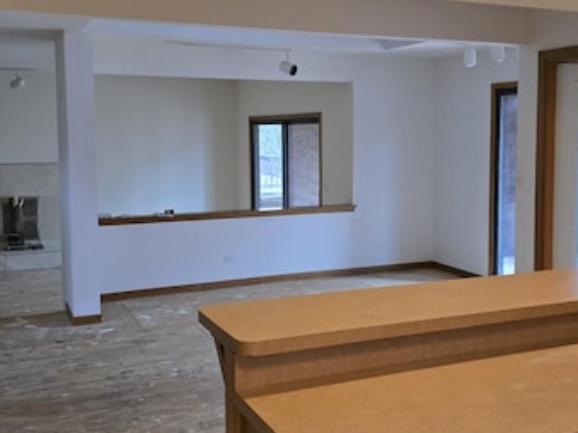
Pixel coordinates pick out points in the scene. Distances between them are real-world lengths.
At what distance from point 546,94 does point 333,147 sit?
4.10 m

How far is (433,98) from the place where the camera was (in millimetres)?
7695

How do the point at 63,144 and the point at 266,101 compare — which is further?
the point at 266,101

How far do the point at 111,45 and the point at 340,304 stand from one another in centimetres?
514

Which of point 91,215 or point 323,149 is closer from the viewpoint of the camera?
point 91,215

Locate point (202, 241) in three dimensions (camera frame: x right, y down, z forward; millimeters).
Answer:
(-849, 241, 7143)

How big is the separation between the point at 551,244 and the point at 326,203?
13.9 ft

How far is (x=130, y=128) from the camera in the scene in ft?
32.4

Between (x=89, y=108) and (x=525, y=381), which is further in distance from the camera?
(x=89, y=108)

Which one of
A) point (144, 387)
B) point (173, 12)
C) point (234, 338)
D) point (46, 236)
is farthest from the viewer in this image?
point (46, 236)

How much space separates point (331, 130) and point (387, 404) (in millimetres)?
6436

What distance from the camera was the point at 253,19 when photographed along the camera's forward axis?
367cm

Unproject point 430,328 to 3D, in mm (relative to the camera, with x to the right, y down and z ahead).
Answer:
(417, 328, 2074)

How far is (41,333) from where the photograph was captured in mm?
5770

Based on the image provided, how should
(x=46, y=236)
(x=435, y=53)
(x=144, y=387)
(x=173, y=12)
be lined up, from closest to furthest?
(x=173, y=12), (x=144, y=387), (x=435, y=53), (x=46, y=236)

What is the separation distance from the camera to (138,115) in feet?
32.5

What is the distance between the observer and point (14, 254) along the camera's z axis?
28.2 feet

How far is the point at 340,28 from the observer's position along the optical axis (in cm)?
387

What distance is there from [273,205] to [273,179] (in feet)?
1.27

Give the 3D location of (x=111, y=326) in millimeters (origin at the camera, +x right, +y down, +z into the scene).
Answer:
(-1420, 884, 5926)

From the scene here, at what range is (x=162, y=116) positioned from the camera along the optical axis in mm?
10023

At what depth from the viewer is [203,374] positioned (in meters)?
4.77

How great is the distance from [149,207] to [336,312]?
826 centimetres
